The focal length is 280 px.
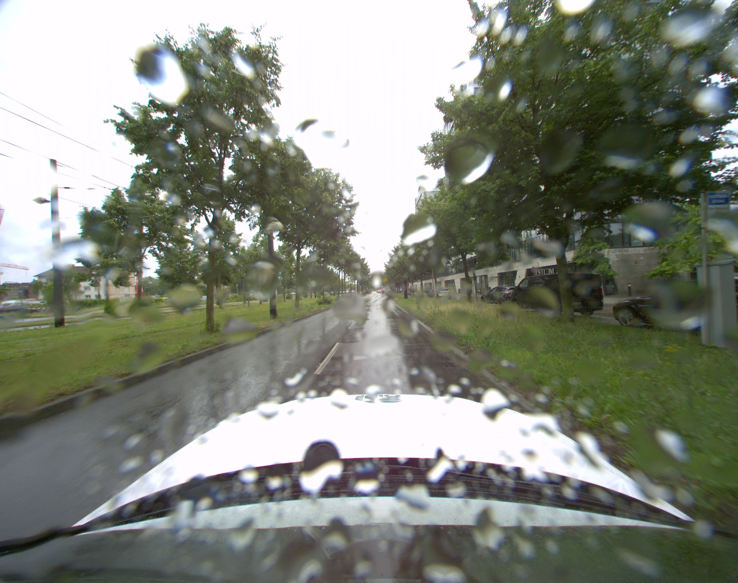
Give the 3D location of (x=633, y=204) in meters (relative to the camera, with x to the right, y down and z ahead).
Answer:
(6.71, -2.18, 7.15)

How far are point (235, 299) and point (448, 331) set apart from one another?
77055mm

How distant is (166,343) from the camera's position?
819cm

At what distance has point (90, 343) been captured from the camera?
8.75 m

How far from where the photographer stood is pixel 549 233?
9.05 meters

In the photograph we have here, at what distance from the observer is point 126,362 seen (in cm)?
548

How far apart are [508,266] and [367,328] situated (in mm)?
35880

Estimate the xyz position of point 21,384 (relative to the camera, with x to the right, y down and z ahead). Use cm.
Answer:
(-610, 161, 477)

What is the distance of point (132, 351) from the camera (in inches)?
275

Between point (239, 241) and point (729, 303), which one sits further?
point (239, 241)

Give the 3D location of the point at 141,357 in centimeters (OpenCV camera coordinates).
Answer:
(-482, 138, 573)

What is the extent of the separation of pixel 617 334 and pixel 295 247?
764 inches

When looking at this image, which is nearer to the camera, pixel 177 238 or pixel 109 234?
pixel 109 234

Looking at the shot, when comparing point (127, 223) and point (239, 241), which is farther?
point (239, 241)

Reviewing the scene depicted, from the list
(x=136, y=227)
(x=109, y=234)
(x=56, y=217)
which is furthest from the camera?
(x=136, y=227)

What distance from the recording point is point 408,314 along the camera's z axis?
58.2ft

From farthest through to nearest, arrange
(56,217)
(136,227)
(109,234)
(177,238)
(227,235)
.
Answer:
(227,235) → (177,238) → (136,227) → (109,234) → (56,217)

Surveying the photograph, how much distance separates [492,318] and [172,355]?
9371mm

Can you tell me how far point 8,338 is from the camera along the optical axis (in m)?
11.3

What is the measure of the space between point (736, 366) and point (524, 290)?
11.0 metres

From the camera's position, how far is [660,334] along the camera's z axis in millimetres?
6270

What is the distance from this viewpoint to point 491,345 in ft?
18.7

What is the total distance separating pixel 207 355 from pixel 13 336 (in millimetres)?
12189
